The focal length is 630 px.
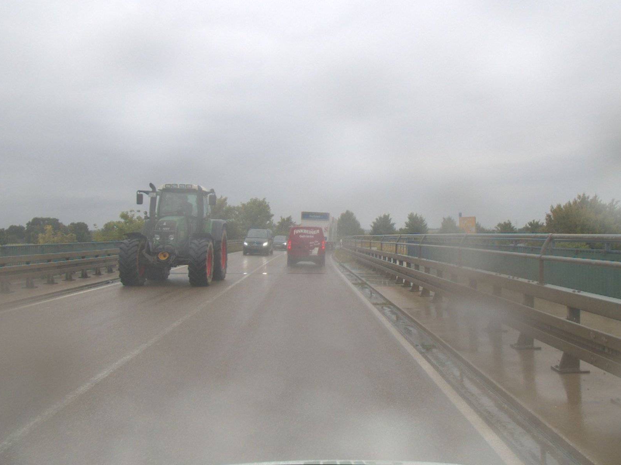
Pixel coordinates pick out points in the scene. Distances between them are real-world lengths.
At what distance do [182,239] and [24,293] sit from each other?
5286 mm

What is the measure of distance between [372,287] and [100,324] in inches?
353

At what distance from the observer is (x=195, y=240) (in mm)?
19414

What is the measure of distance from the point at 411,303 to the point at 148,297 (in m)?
6.11

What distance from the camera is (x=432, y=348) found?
27.0 ft

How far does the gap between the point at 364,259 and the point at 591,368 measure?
24.1m

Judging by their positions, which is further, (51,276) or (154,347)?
(51,276)

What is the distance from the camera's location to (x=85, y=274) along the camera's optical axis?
20252 mm

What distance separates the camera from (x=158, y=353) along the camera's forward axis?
780 cm

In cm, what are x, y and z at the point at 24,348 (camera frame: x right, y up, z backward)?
(-359, -140, -794)

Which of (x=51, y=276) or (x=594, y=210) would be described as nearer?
(x=51, y=276)

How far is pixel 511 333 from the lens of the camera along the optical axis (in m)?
8.81

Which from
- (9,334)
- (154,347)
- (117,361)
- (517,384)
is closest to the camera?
(517,384)

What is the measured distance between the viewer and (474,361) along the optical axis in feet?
23.4

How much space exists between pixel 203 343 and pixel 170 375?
5.56 ft

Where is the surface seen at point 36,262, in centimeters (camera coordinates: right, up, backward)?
(-803, -85, -1849)

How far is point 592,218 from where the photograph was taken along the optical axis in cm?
5937

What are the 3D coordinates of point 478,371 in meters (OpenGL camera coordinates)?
(1.81, -1.43, -6.73)

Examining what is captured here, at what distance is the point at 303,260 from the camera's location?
29.5 m

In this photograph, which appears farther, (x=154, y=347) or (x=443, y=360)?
(x=154, y=347)

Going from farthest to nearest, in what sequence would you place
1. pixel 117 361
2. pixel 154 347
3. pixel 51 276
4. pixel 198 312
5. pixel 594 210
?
pixel 594 210 > pixel 51 276 > pixel 198 312 > pixel 154 347 > pixel 117 361

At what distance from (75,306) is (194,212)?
8541 millimetres

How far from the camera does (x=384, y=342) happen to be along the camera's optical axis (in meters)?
8.52
